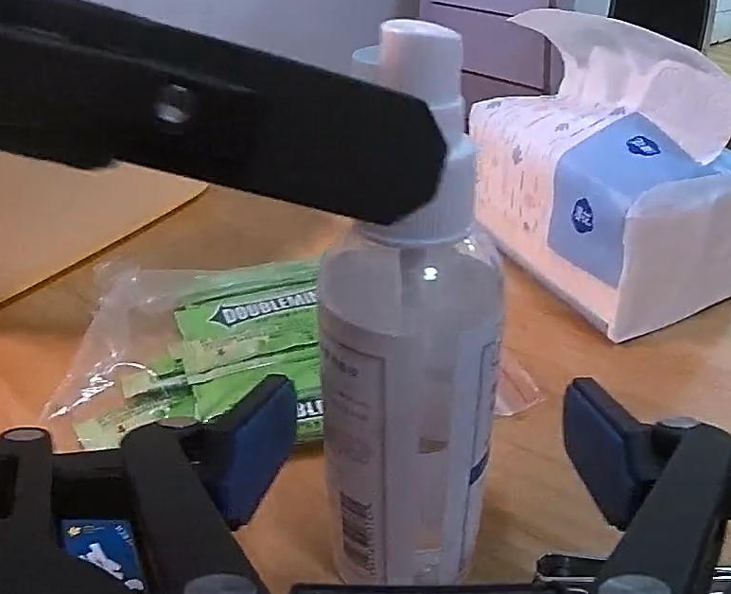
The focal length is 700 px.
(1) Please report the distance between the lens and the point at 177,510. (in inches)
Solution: 3.0 in
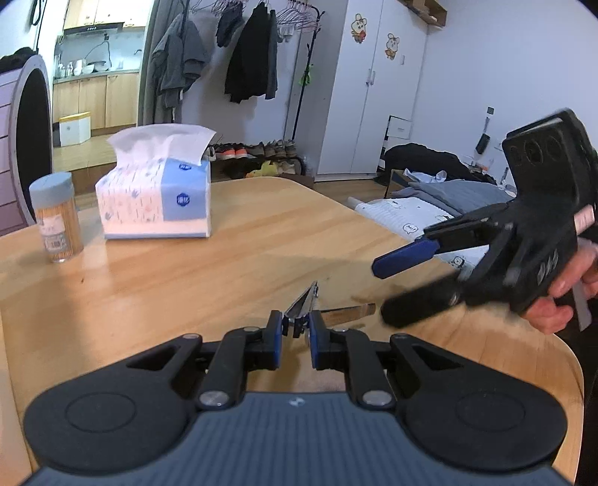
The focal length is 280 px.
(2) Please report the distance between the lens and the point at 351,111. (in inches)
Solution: 75.8 in
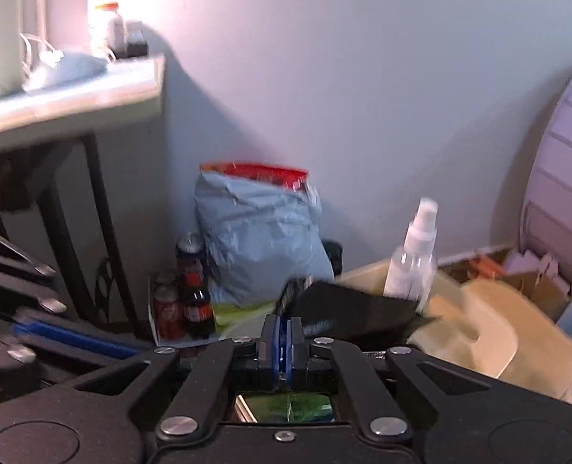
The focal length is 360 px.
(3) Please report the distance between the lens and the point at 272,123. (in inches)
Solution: 27.2 in
